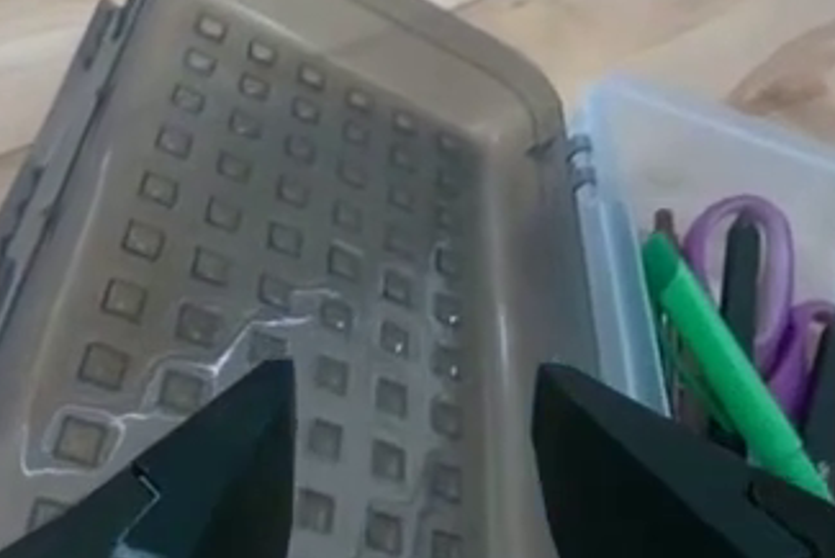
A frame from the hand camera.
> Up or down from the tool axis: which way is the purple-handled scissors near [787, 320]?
Down
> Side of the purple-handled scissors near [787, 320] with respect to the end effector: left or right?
Right
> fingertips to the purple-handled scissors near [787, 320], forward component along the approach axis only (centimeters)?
Around 12.6 cm
